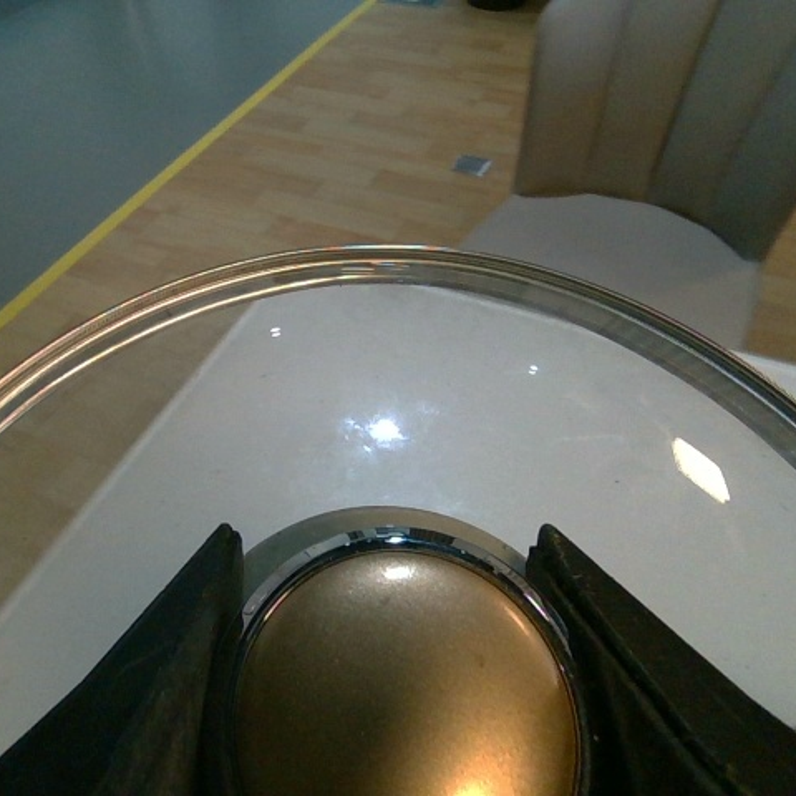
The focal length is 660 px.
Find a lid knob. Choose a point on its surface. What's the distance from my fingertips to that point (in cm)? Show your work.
Where the fingertips would meet: at (380, 547), depth ≈ 10.2 cm
Lid knob: at (407, 738), depth ≈ 7.3 cm
Forward = object depth − fingertip depth = 7.3 − 10.2 = -2.9 cm
Right of the fingertips ≈ 0.0 cm
Down from the fingertips ≈ 1.5 cm
Straight-line distance = √(forward² + right² + down²) = √((-2.9)² + 0.0² + 1.5²) = 3.3 cm
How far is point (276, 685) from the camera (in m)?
0.07
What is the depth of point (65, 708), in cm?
6.3
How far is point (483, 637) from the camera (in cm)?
7.8
